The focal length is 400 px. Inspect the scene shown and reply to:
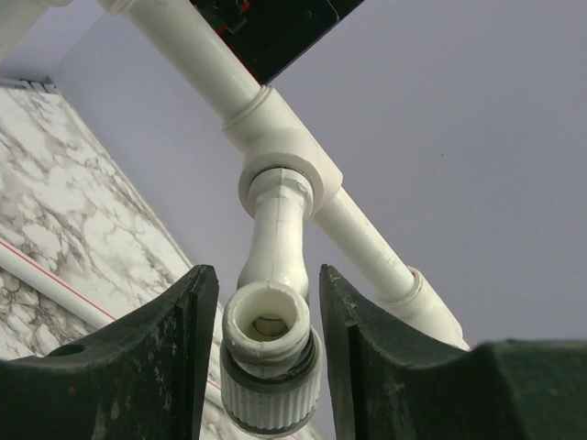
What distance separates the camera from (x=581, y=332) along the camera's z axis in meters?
0.662

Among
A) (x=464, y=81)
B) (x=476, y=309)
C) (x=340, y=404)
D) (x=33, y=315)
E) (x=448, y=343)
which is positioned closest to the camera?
(x=340, y=404)

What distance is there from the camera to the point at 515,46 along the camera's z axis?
1.927ft

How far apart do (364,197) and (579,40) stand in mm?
373

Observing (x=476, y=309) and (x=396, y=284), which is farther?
(x=476, y=309)

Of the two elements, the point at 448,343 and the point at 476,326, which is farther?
the point at 476,326

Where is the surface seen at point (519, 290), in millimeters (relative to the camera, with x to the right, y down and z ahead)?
(374, 116, 665)

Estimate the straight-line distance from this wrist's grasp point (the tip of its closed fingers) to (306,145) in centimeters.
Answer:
6.4

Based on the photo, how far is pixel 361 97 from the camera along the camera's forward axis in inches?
25.58

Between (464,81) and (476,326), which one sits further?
(476,326)

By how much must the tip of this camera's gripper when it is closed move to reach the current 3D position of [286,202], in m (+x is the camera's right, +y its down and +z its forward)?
(0.007, -0.027, 0.004)

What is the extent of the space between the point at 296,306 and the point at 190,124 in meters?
0.687

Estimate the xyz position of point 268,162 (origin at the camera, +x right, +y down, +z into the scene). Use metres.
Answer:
(-0.011, -0.024, 0.170)

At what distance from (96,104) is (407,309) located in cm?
74.1

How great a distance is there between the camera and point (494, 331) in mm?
689

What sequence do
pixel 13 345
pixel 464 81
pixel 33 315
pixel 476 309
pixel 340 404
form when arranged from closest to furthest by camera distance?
1. pixel 340 404
2. pixel 13 345
3. pixel 33 315
4. pixel 464 81
5. pixel 476 309

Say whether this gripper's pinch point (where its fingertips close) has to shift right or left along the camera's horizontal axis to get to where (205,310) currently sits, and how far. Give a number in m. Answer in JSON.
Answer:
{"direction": "left", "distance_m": 0.019}

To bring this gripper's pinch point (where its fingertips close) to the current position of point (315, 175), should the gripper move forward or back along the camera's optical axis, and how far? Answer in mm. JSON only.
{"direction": "forward", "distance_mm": 24}

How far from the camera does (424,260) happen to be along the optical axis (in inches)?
27.04

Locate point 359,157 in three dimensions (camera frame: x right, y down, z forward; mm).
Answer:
(111, -105, 671)

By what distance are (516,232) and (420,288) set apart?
0.484m

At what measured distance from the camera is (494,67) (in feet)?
1.966

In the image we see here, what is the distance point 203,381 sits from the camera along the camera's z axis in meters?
0.125

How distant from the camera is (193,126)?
0.728 meters

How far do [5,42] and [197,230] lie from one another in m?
0.611

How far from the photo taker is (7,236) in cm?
47.4

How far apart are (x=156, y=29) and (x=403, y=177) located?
0.551 meters
